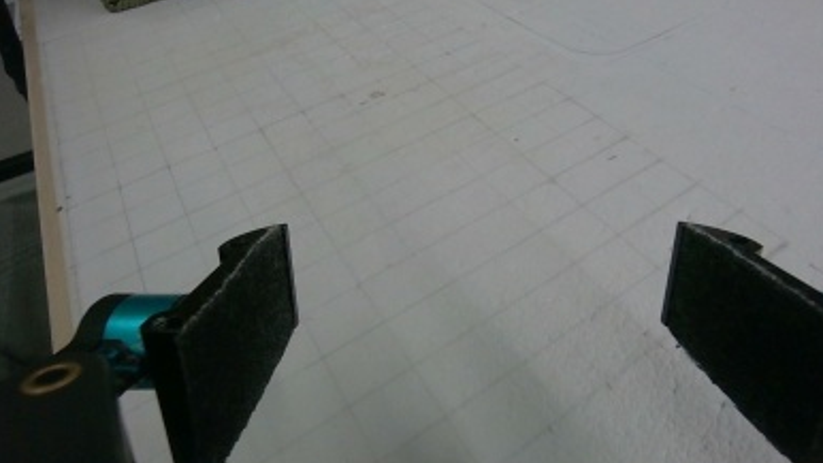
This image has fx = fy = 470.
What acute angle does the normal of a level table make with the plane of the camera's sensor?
50 degrees
